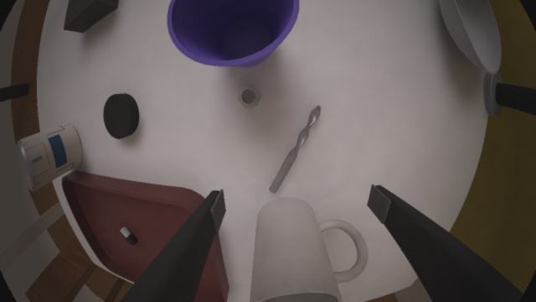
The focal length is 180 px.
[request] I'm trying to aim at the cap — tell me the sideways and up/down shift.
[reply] 18.2 cm to the left and 4.7 cm up, then it's aligned.
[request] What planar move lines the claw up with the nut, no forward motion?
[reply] The move is 4.3 cm to the left and 5.5 cm up.
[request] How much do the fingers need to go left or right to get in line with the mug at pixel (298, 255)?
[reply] My estimate is 0.4 cm to the right.
